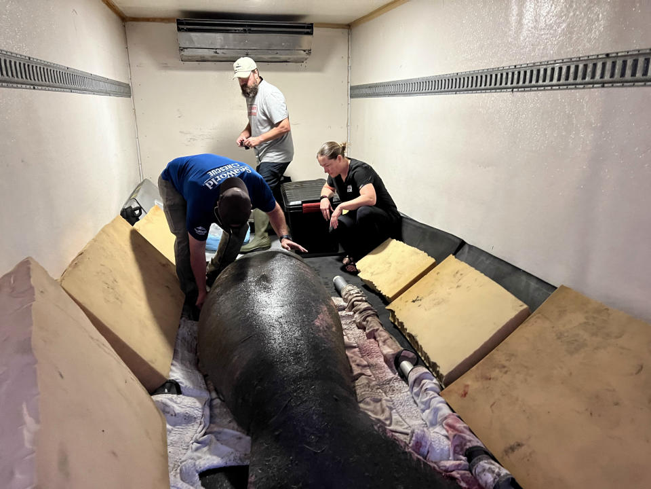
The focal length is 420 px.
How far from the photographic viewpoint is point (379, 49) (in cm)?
421

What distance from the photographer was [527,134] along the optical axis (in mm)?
2186

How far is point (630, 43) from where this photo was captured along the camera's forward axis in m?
1.62

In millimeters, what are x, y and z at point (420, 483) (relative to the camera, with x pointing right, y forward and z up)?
(241, 1059, -605)

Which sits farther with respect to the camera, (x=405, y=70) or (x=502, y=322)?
(x=405, y=70)

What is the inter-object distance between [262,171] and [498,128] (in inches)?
92.7

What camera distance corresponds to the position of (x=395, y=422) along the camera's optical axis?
1.73 metres

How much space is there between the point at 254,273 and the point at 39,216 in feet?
3.18

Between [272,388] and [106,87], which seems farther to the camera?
[106,87]

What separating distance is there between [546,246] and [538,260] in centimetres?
10

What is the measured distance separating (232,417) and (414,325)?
1.12m

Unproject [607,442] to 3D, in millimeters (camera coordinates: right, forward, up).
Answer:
(930, 1378, -651)

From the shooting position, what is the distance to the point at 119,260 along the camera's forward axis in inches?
93.1

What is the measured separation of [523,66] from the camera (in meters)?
2.19

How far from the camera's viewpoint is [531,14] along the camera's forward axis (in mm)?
2094

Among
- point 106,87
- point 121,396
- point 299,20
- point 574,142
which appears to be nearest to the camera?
point 121,396

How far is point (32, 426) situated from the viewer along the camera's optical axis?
2.81 feet

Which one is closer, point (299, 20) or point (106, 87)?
point (106, 87)

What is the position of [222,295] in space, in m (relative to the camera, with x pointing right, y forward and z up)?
(-0.46, 1.88, -0.23)

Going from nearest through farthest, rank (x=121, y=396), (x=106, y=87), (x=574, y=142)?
(x=121, y=396), (x=574, y=142), (x=106, y=87)

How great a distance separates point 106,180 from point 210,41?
218 cm

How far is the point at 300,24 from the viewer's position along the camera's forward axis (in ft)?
15.0

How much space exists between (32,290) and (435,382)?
1640 mm
